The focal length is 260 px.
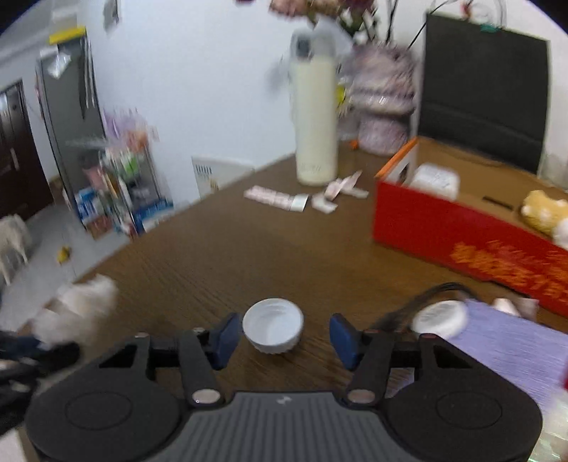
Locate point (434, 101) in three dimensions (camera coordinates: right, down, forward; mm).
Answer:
(273, -283, 366)

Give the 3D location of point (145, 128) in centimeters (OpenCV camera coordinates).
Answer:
(-83.7, -76.4, 128.9)

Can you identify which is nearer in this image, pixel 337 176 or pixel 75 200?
pixel 337 176

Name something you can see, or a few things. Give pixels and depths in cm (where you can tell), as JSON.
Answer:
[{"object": "white bottle cap", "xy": [273, 328], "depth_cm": 17.7}, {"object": "dark cable", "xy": [441, 288]}, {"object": "yellow plush toy", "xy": [543, 211]}, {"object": "red cardboard box", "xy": [461, 234], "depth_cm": 19.7}, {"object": "purple cloth", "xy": [503, 349], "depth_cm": 11.8}]

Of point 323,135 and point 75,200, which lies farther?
point 75,200

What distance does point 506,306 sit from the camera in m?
0.167

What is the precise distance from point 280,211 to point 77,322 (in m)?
0.260

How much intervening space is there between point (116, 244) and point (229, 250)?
73.23 inches

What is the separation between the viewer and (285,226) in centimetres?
30.6

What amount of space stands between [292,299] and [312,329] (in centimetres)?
3.4

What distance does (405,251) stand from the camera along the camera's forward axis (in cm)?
24.8

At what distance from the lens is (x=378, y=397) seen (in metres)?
0.055

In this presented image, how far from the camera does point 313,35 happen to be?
0.247 m

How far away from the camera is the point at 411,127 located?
47.9 cm

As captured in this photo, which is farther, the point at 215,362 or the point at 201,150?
the point at 201,150

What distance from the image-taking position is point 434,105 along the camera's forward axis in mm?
370

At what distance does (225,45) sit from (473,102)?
777mm

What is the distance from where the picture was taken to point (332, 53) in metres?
0.271
